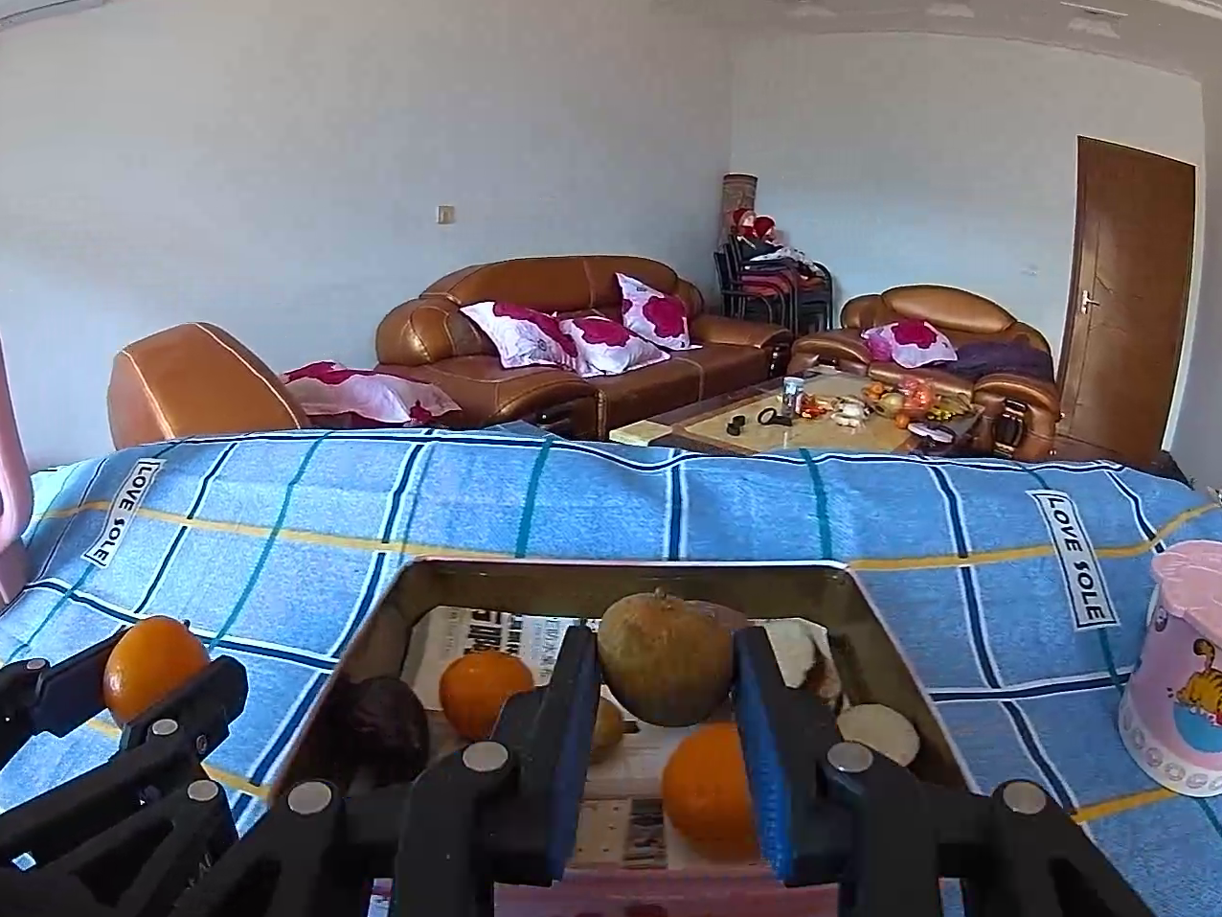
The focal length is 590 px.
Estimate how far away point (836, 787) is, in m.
0.07
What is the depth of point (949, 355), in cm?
302.7
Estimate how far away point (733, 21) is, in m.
3.38
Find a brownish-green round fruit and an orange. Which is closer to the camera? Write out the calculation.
Brownish-green round fruit: pixel (666, 659), depth ~ 10.8 cm
Orange: pixel (480, 680), depth ~ 20.5 cm
Depths: 10.8 < 20.5
Answer: brownish-green round fruit
